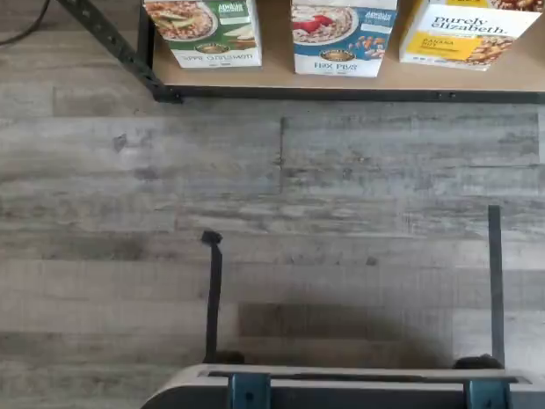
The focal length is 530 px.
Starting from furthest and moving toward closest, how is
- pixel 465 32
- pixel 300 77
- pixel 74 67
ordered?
pixel 74 67, pixel 300 77, pixel 465 32

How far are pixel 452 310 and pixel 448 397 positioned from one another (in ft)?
1.121

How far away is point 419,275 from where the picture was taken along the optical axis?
863 millimetres

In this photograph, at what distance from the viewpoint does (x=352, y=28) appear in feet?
2.194

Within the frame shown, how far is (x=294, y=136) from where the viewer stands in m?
0.899

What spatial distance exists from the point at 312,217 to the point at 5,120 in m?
0.566

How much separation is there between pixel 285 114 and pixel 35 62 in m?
0.453

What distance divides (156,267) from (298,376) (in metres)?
0.399

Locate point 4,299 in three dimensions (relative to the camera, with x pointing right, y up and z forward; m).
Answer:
(-0.459, -0.163, 0.920)

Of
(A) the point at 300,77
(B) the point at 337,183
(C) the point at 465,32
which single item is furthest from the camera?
(B) the point at 337,183

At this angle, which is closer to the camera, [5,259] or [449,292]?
[449,292]

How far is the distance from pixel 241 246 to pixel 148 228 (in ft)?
0.533

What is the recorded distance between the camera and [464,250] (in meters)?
0.859

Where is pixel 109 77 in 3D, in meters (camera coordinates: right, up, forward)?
(-0.284, 0.220, 0.938)

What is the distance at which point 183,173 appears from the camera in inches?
35.89

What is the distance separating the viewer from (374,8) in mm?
618

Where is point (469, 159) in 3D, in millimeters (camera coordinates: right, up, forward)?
(324, 73, 871)

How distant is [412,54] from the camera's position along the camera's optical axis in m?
0.777

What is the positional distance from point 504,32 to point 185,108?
0.509 metres

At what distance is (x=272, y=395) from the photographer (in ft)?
1.797

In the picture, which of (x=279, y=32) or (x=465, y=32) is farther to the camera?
(x=279, y=32)

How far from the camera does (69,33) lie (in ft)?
3.122
